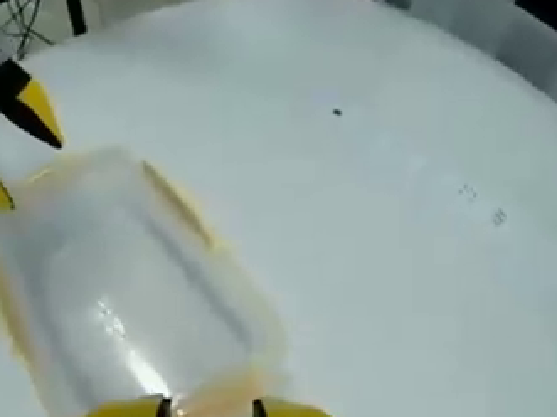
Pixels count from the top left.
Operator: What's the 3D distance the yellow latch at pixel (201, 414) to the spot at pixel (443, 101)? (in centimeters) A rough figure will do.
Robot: The distance is about 49 centimeters.
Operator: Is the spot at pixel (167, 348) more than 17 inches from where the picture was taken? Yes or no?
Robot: no
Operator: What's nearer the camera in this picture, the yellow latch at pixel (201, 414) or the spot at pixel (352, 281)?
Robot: the yellow latch at pixel (201, 414)
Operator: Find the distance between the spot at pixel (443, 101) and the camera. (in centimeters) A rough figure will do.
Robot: 46 centimeters or so.
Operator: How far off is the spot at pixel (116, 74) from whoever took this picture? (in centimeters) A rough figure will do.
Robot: That's 43 centimeters.
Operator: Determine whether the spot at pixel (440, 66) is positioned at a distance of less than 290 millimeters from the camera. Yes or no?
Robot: no
